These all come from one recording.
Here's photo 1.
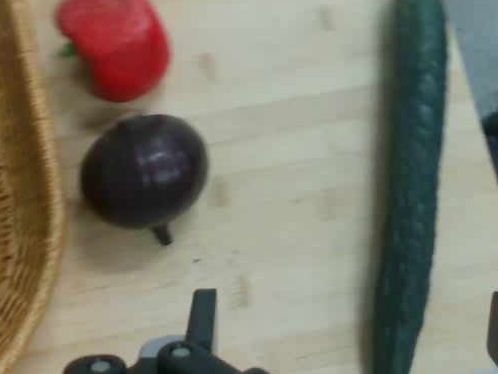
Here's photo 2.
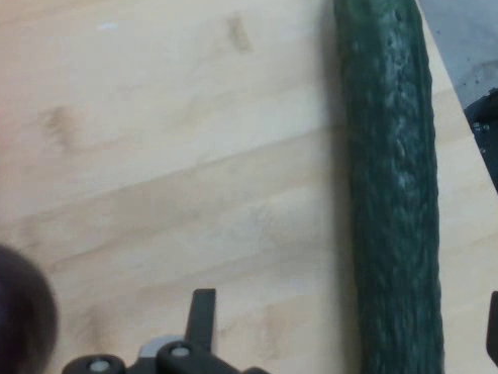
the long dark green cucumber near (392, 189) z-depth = 0.257m
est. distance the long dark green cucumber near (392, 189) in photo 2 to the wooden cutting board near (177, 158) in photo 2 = 0.100m
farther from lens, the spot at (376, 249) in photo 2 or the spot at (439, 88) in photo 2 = the spot at (439, 88) in photo 2
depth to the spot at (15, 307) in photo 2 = 0.220m
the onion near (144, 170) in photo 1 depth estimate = 0.362m
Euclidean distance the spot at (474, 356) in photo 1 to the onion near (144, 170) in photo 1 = 0.249m
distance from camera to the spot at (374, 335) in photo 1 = 0.404m
